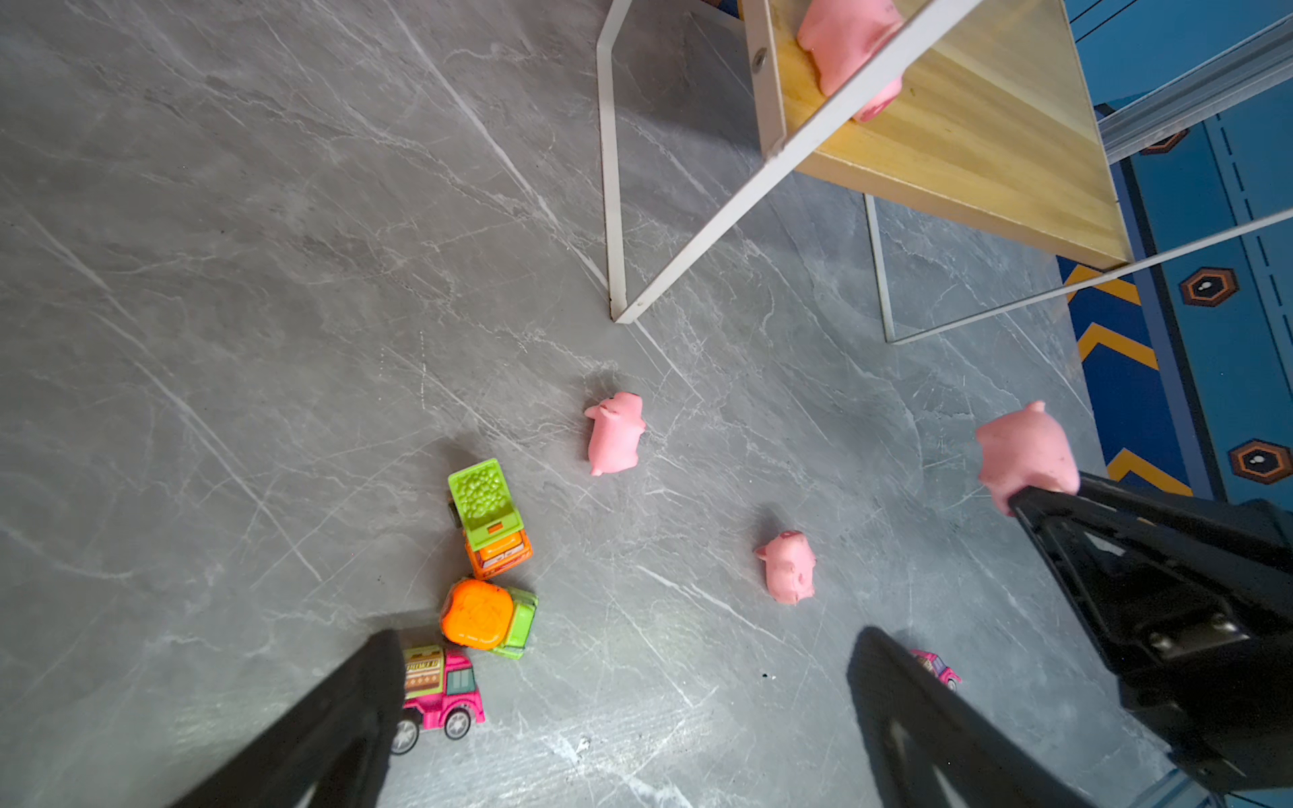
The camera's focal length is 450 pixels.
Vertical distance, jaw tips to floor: 17.0 centimeters.
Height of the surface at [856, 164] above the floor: 16.2 centimeters.
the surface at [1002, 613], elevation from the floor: 0.0 centimeters.
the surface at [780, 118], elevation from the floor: 16.1 centimeters.
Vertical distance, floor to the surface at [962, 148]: 16.2 centimeters.
